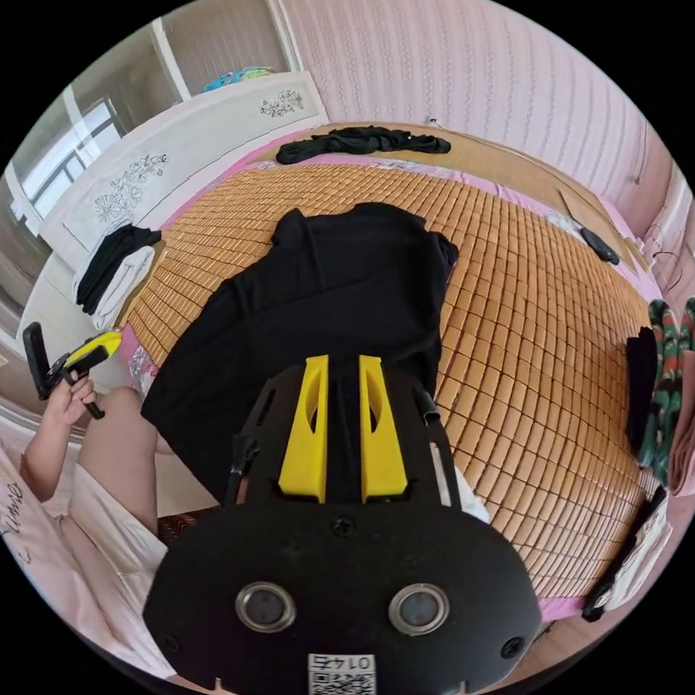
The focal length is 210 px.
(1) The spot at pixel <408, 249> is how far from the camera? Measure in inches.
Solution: 13.5 inches.
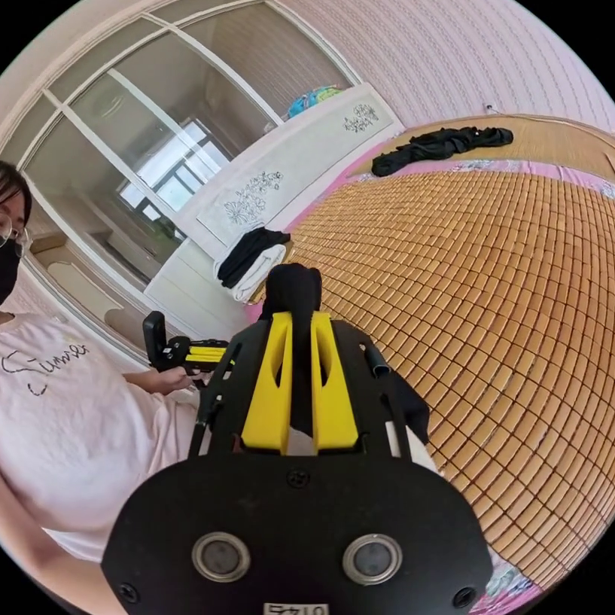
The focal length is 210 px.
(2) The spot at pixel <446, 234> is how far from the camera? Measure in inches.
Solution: 17.0 inches.
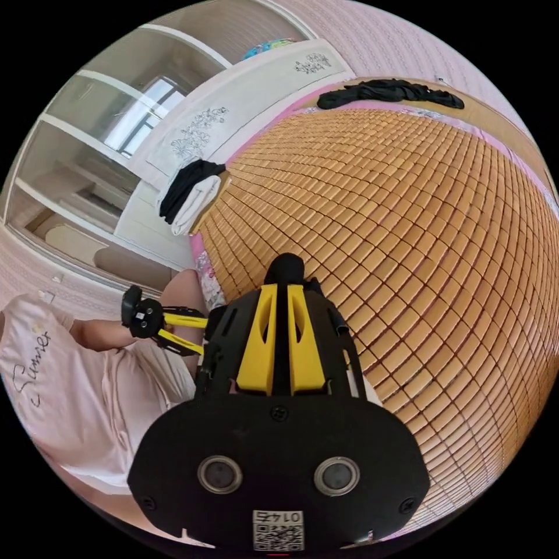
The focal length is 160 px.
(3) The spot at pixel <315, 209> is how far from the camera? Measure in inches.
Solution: 11.7 inches.
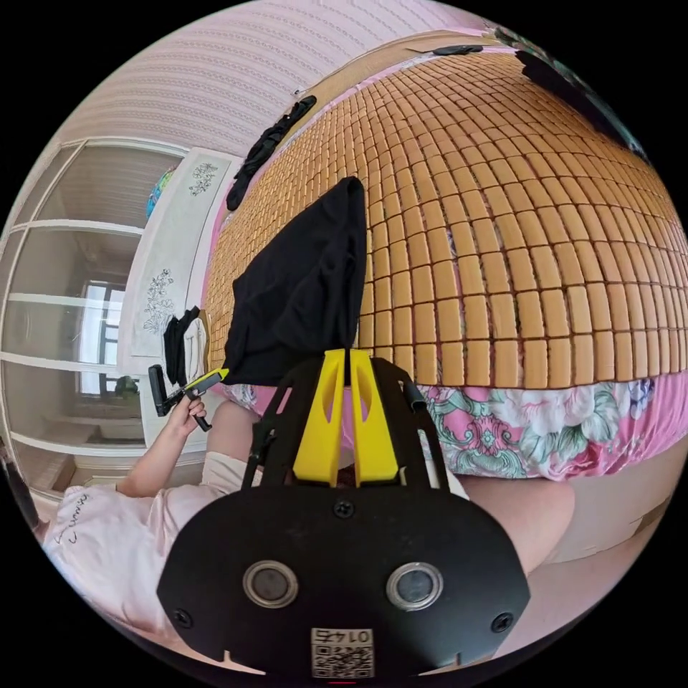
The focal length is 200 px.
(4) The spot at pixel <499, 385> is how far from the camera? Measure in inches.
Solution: 5.1 inches.
